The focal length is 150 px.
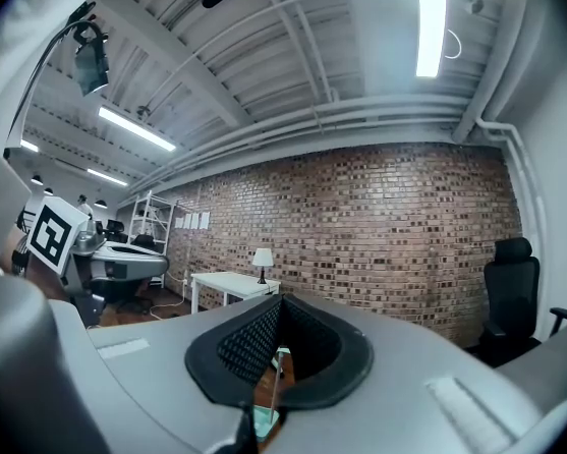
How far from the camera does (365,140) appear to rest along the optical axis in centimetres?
158.7

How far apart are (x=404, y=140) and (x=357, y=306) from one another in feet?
6.359

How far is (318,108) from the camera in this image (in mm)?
1337

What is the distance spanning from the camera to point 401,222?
131.1 centimetres

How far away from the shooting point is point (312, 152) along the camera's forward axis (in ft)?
6.110

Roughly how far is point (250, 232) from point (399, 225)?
68.12 inches

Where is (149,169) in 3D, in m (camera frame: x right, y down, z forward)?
(-3.923, -1.630, 3.456)

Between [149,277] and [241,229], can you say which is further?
[241,229]

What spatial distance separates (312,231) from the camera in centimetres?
167.9

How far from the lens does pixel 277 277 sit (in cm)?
174.8

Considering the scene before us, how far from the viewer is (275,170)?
6.691 ft

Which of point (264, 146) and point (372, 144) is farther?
point (264, 146)

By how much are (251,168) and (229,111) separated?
870mm

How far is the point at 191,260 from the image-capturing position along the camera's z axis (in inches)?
95.61

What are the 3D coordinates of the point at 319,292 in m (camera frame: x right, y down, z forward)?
(0.371, 0.689, 1.527)

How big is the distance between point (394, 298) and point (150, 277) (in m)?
1.739

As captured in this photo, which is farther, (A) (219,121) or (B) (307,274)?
(A) (219,121)
